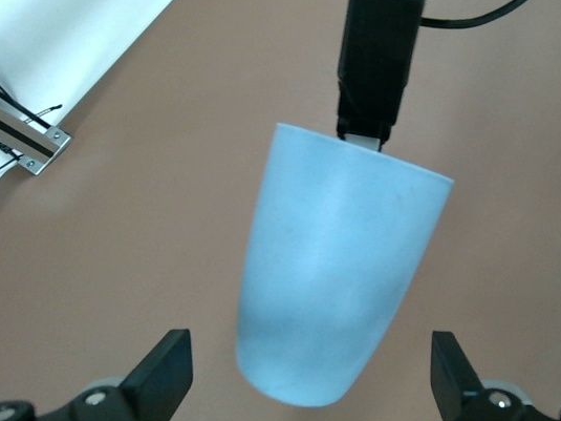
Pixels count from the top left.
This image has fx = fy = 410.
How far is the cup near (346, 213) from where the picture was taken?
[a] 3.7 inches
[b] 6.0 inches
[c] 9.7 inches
[b]
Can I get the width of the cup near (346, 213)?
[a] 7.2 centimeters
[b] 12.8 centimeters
[a]
